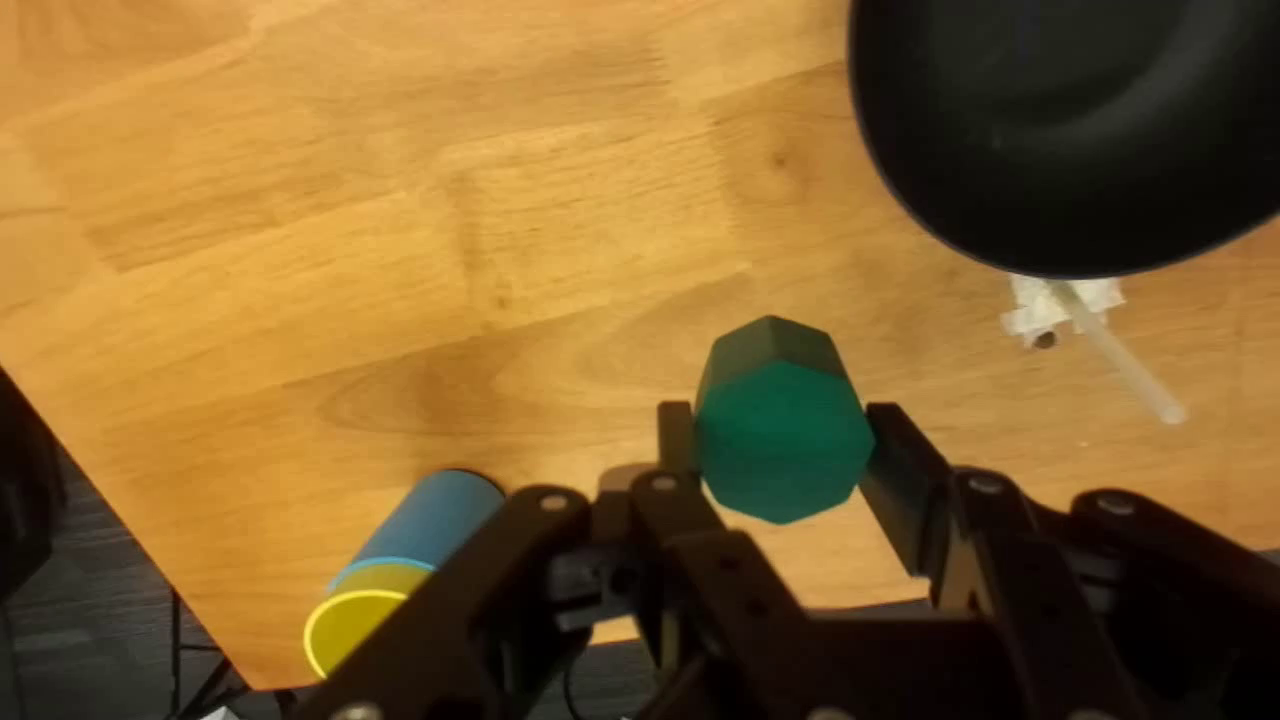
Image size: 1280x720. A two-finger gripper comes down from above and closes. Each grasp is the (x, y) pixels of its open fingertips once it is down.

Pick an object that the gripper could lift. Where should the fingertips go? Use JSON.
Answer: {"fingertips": [[1112, 398], [1163, 360]]}

